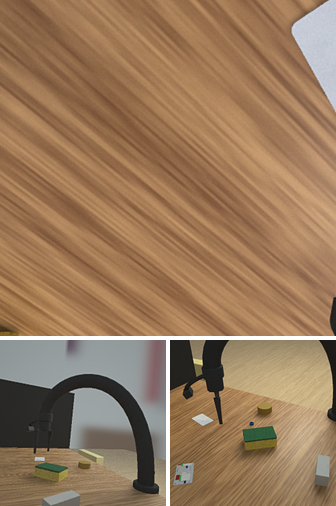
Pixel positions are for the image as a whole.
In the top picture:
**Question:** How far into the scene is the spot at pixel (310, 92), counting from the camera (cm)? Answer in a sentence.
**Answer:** In this image, the depth of the spot at pixel (310, 92) is roughly 15.5cm.

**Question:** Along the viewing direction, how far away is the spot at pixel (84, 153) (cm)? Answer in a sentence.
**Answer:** The spot at pixel (84, 153) sits 17.0cm from the camera.

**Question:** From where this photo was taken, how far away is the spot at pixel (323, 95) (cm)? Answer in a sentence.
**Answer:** Looking through the camera, the spot at pixel (323, 95) is about 15.5cm away.

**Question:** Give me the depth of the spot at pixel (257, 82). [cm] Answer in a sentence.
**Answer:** The distance between the lens and the spot at pixel (257, 82) is 15.4cm.

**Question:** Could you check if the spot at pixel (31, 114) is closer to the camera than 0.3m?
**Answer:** Yes.

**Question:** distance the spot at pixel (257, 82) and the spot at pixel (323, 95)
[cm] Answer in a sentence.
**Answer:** The straight-line distance between the spot at pixel (257, 82) and the spot at pixel (323, 95) is 2.6cm.

